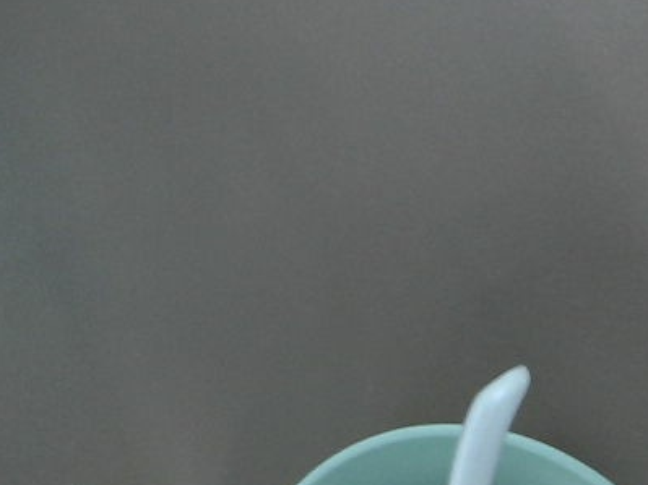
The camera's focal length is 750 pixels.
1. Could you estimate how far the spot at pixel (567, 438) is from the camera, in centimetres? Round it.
25 cm
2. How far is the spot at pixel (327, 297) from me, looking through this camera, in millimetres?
281 mm
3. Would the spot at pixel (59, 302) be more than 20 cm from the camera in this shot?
yes
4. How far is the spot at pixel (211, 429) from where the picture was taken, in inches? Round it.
12 in
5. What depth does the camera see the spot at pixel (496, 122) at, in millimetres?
264 mm
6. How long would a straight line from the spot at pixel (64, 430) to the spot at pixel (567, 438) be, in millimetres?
199 mm
